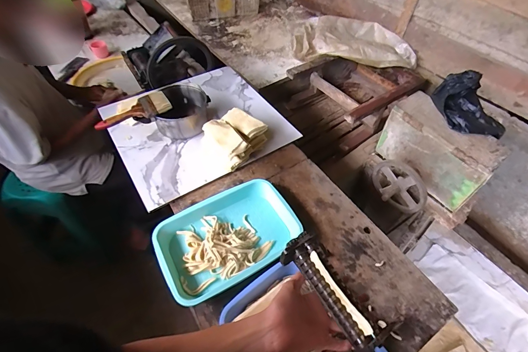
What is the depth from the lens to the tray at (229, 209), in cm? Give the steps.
Edges: (161, 272), (291, 207)
Actual span parallel to the image plane: about 34.3 cm
Apparent span = sqrt((291 - 161)^2 + (272 - 207)^2) = 145 px
Focal length: about 300 px
Depth = focal length * actual span / apparent span = 300 * 34.3 / 145 = 71.0 cm
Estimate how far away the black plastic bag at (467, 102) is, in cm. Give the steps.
Edges: (468, 70), (498, 139)
Actual span parallel to the image plane: about 23.4 cm
Apparent span = sqrt((498 - 468)^2 + (139 - 70)^2) = 75 px
Depth = focal length * actual span / apparent span = 300 * 23.4 / 75 = 93.6 cm
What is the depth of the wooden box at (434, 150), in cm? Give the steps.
Edges: (386, 119), (485, 183)
Actual span parallel to the image plane: about 39.4 cm
Apparent span = sqrt((485 - 386)^2 + (183 - 119)^2) = 118 px
Depth = focal length * actual span / apparent span = 300 * 39.4 / 118 = 100.2 cm
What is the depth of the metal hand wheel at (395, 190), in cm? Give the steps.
Edges: (373, 170), (426, 201)
Actual span parallel to the image plane: about 21.0 cm
Apparent span = sqrt((426 - 373)^2 + (201 - 170)^2) = 61 px
Depth = focal length * actual span / apparent span = 300 * 21.0 / 61 = 103.3 cm
